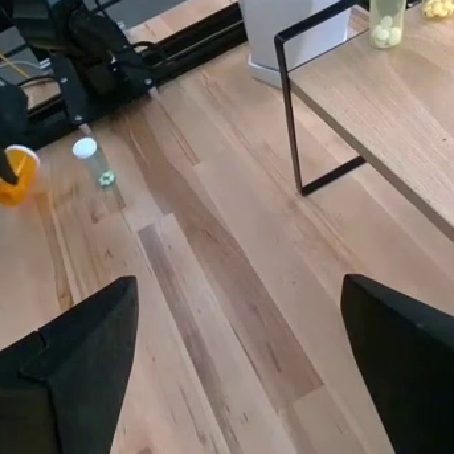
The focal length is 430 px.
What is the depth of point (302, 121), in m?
0.494
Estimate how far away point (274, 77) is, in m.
0.525
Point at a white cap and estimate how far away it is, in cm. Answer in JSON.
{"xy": [86, 144], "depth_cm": 47.9}
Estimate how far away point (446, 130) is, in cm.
25.3
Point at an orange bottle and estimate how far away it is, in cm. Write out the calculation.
Pixel: (7, 193)
Opposite edges: (3, 204), (27, 148)
Apparent size = √((27 − 3)² + (204 − 148)²) = 61 px
Actual size ≈ 7.4 cm
Depth = focal length × actual size ÷ apparent size = 430 × 7.4 ÷ 61 = 52.2 cm
